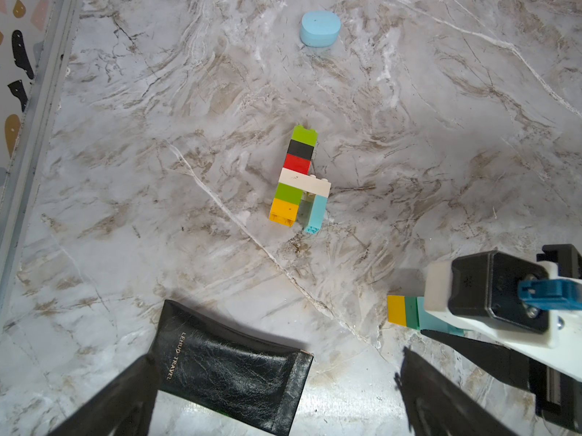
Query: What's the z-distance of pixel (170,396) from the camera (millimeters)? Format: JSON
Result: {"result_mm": 261}
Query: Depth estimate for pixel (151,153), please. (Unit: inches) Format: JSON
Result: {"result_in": 12.8}
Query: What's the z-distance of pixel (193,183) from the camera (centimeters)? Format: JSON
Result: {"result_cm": 32.2}
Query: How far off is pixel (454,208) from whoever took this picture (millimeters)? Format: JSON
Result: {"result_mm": 370}
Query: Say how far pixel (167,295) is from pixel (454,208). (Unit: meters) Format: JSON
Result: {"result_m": 0.409}
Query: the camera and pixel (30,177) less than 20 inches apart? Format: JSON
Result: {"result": true}
